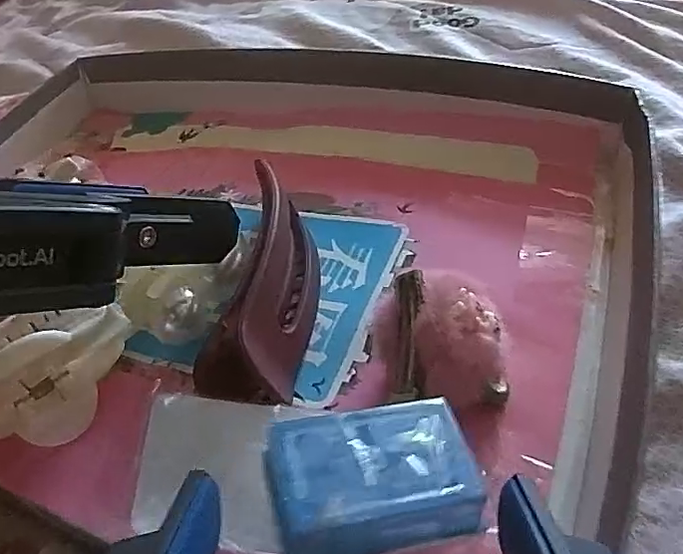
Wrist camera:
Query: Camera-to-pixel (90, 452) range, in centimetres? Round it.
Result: About 17 centimetres.
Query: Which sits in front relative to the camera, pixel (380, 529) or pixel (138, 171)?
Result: Pixel (380, 529).
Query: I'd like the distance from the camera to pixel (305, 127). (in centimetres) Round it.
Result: About 29 centimetres.
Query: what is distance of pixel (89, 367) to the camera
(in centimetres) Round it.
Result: About 18 centimetres.
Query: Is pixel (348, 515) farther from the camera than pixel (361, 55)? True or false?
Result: False.
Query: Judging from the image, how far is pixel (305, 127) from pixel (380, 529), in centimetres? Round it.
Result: About 22 centimetres.
